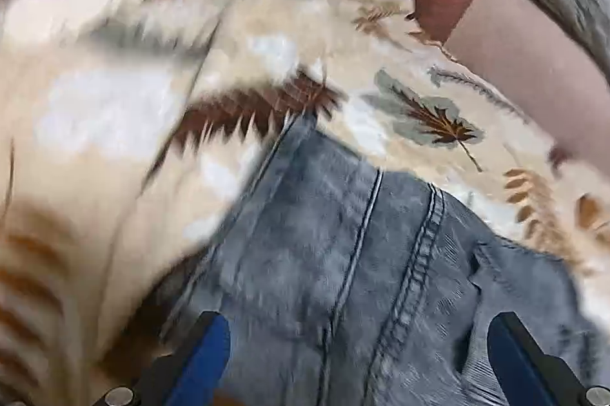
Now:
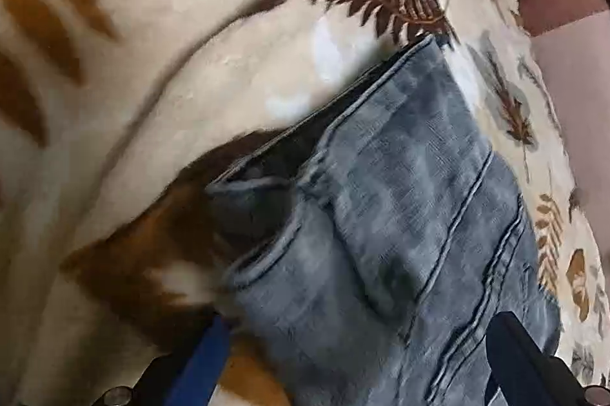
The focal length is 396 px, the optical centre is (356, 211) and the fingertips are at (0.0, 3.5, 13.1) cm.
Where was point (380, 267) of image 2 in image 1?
[291, 305]
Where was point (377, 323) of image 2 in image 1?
[293, 340]
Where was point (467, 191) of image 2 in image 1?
[361, 218]
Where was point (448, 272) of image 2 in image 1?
[360, 286]
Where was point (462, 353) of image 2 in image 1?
[396, 341]
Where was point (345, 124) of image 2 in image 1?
[235, 223]
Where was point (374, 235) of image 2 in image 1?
[278, 286]
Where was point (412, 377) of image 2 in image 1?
[342, 371]
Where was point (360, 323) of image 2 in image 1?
[275, 343]
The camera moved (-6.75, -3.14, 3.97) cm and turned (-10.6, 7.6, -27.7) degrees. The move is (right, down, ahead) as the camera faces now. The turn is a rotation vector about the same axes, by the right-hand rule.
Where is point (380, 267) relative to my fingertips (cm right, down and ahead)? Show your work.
In image 1: (291, 305)
Lens distortion: small
Corrected for the turn = (291, 305) rotated by (10.6, -7.6, 27.7) degrees = (219, 181)
Shift in x = 219 − 380 = -161 px
Pixels from centre = 219 − 356 = -137 px
Depth = (focal length × move right − pixels from centre × move ahead) ÷ shift = (396 × (-6.75) − (-137) × 3.97) ÷ (-161) = (-2673 − (-543.89)) ÷ (-161) = -2129.11 ÷ (-161) = 13.2 cm
Right of the camera = (x − centre x) × depth ÷ focal length = (380 − 356) × 13.2 ÷ 396 = 0.8 cm
Down from the camera = (y − centre y) × depth ÷ focal length = (267 − 211) × 13.2 ÷ 396 = 1.9 cm
Offset = (right, down, depth) − fingertips = (0.8, 1.9, 13.2) − (0.0, 3.5, 13.1) = (0.8, -1.6, 0.1) cm
Between the fingers? maybe
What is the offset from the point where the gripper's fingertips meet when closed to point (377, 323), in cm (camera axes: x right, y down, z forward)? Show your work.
In image 1: (293, 340)
Lens distortion: small
Corrected for the turn = (293, 340) rotated by (10.6, -7.6, 27.7) degrees = (206, 213)
Shift in x = 206 − 377 = -171 px
Pixels from centre = 206 − 356 = -150 px
Depth = (focal length × move right − pixels from centre × move ahead) ÷ shift = (396 × (-6.75) − (-150) × 3.97) ÷ (-171) = (-2673 − (-595.5)) ÷ (-171) = -2077.5 ÷ (-171) = 12.1 cm
Right of the camera = (x − centre x) × depth ÷ focal length = (377 − 356) × 12.1 ÷ 396 = 0.6 cm
Down from the camera = (y − centre y) × depth ÷ focal length = (323 − 211) × 12.1 ÷ 396 = 3.4 cm
Offset = (right, down, depth) − fingertips = (0.6, 3.4, 12.1) − (0.0, 3.5, 13.1) = (0.6, -0.1, -1.0) cm
Between the fingers? yes
